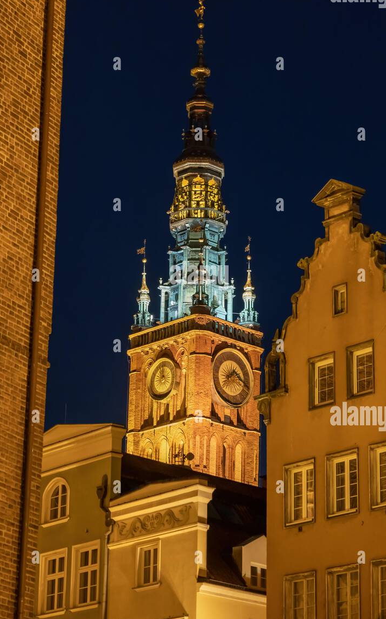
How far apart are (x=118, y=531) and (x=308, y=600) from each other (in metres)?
8.67

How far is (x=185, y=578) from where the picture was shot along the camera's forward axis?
42.3m

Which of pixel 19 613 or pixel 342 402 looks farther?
pixel 342 402

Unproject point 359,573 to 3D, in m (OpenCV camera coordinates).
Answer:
(4.16, 6.62, 36.65)

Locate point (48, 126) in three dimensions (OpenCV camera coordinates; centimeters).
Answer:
(-287, -362, 2898)

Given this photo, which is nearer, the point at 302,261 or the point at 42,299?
the point at 42,299

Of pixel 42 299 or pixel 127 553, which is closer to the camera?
pixel 42 299

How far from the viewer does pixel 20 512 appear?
26.6m

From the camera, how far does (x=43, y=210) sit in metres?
28.4

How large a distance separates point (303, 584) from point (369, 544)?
2681 mm

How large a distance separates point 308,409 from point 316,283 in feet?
11.9

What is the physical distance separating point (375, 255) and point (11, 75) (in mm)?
14182

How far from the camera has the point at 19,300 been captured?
27.5 meters

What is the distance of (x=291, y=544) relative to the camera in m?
38.8

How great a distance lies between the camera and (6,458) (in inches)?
1046

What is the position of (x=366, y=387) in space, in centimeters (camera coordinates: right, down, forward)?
(453, 203, 3818)

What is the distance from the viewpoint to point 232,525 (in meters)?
46.5

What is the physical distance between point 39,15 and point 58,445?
68.1ft

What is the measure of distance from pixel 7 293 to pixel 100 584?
63.7 feet

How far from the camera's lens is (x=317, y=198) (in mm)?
41499

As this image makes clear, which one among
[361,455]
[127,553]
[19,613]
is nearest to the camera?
[19,613]

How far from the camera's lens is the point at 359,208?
4106 centimetres

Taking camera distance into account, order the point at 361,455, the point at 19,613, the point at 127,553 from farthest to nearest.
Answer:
1. the point at 127,553
2. the point at 361,455
3. the point at 19,613
